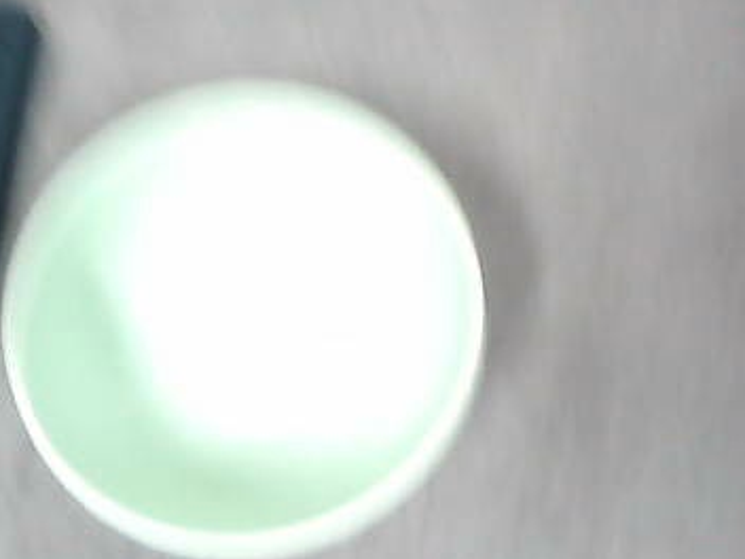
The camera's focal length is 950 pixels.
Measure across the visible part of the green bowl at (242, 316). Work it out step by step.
Real size ≈ 13.5 cm
Edges: (3, 320), (483, 320)
Size in the image = 483 − 3 = 480 px
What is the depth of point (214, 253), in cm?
32.7
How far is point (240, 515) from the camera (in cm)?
27.2
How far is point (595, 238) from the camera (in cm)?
31.3
